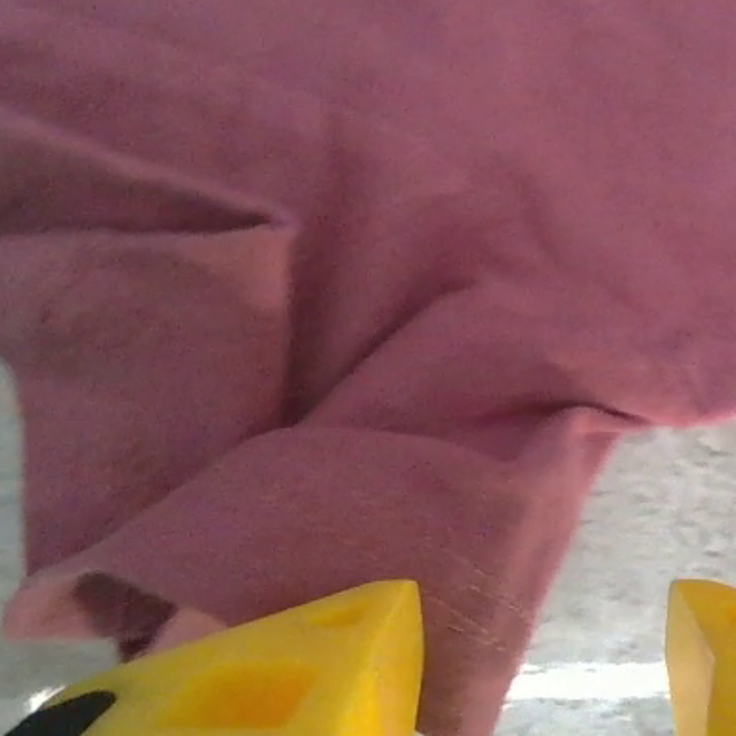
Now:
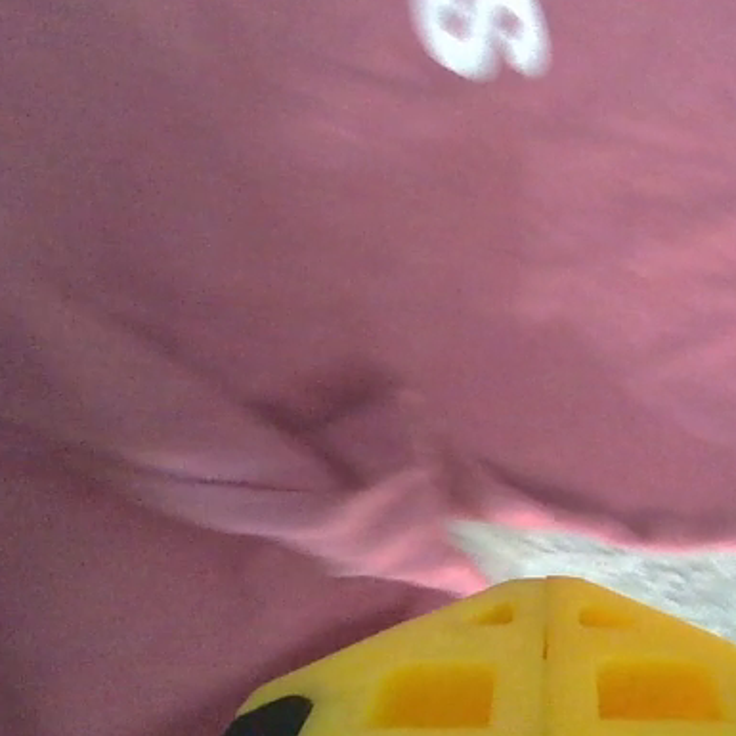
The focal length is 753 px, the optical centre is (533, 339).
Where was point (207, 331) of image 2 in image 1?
[723, 99]
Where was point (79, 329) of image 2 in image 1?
[621, 74]
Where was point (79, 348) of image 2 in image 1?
[619, 92]
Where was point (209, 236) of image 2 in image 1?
[733, 7]
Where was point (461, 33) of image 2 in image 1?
out of view
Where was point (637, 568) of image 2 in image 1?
out of view
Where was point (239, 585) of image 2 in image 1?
[728, 355]
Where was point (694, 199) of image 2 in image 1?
out of view
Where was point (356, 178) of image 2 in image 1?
out of view
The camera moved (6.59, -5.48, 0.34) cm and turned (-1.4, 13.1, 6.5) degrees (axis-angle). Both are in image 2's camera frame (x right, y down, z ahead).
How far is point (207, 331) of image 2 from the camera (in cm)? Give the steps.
Match in image 1: (723, 99)
Lens distortion: small
Without the rotation = (723, 99) rotated by (1.4, -13.1, -6.5) degrees = (520, 75)
Disparity in x = 520 - 207 = 313 px
Pixels from centre = 520 - 533 = -13 px
Depth = (focal length * move right - pixels from centre * move ahead) / disparity = (753 * 6.59 - (-13) * 0.34) / 313 = (4962.27 - (-4.42)) / 313 = 4966.69 / 313 = 15.9 cm
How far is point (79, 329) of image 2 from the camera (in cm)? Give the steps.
Match in image 1: (621, 74)
Lens distortion: small
Without the rotation = (621, 74) rotated by (1.4, -13.1, -6.5) degrees = (416, 53)
Disparity in x = 416 - 79 = 337 px
Pixels from centre = 416 - 533 = -117 px
Depth = (focal length * move right - pixels from centre * move ahead) / disparity = (753 * 6.59 - (-117) * 0.34) / 337 = (4962.27 - (-39.78)) / 337 = 5002.05 / 337 = 14.8 cm
